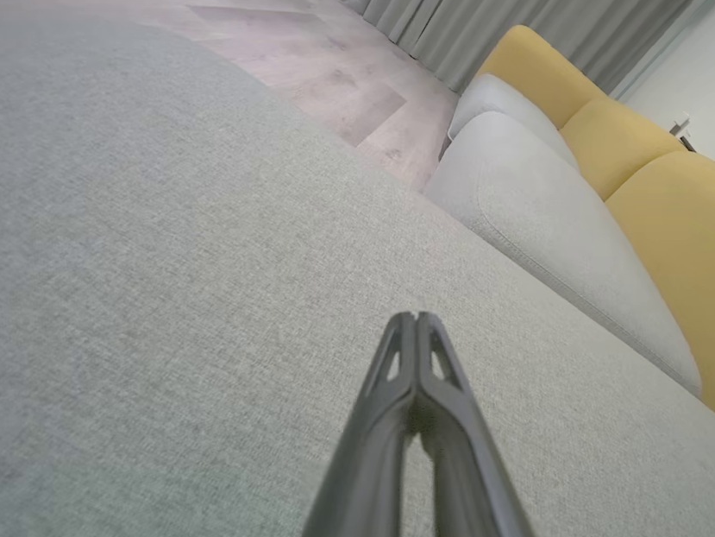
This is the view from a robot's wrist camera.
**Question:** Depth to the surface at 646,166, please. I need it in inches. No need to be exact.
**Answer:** That's 56 in.

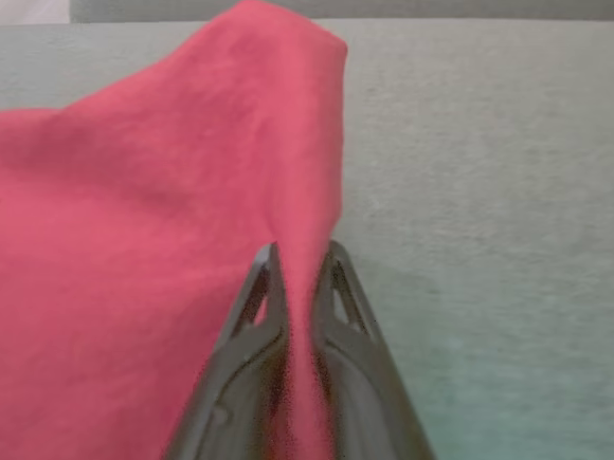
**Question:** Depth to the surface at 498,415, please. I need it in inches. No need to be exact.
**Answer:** That's 5 in.

